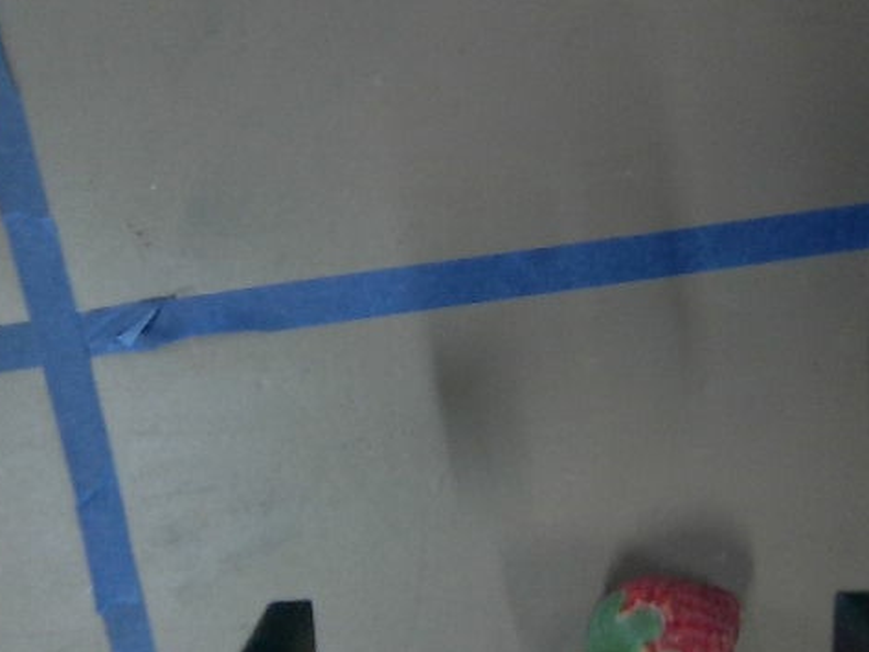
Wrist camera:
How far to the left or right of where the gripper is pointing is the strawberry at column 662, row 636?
2.0 centimetres right
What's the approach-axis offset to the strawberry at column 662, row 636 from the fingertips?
1.3 centimetres
